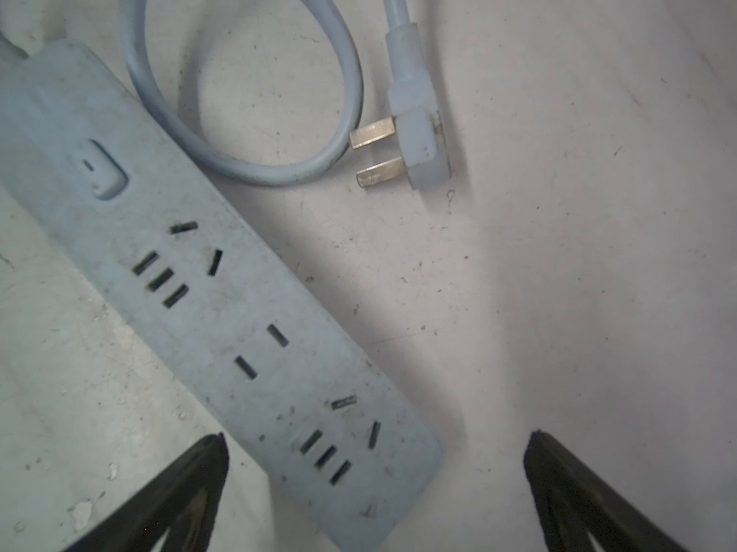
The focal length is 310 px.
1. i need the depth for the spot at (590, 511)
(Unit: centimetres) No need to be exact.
7
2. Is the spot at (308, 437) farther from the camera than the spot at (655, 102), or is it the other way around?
spot at (655, 102)
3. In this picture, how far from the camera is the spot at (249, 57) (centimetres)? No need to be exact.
13
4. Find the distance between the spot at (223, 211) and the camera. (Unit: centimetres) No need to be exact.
10
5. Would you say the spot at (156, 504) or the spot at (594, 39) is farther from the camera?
spot at (594, 39)
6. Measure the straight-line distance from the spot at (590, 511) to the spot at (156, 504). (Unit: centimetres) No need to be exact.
9
